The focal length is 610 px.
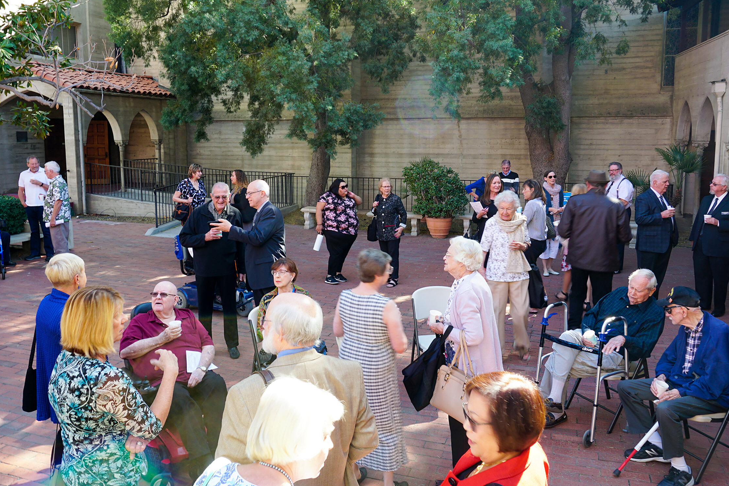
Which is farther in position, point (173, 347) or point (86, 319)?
point (173, 347)

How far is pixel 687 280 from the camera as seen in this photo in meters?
10.1

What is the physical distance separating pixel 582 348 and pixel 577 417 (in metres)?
0.78

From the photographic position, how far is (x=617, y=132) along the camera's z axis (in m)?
17.8

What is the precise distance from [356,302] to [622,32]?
16099 millimetres

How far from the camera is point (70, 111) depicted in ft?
55.9

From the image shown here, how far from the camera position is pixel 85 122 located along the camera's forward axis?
1736cm

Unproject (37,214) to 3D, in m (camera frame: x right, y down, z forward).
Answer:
(-6.07, -0.53, 11.28)

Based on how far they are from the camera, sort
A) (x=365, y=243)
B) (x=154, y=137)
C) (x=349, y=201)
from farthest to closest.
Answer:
(x=154, y=137) > (x=365, y=243) > (x=349, y=201)

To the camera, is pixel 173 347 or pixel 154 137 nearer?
pixel 173 347

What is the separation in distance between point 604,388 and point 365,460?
2.94 meters

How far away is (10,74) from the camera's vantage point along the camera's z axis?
9.36m

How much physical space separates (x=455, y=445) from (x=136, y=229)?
506 inches

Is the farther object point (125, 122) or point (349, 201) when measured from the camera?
point (125, 122)

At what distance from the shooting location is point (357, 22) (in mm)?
15110

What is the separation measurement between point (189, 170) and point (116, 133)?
34.4 feet

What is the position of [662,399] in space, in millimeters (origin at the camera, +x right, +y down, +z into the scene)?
(2101, 1105, 4387)

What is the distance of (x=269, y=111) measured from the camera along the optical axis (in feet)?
51.1

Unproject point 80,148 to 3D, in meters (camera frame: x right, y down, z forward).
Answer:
(-8.08, -2.69, 17.27)

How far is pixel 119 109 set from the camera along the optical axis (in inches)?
734

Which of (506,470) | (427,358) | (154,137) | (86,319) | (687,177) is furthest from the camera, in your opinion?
(154,137)

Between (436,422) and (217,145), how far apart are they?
1827 cm

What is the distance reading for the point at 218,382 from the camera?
4454mm
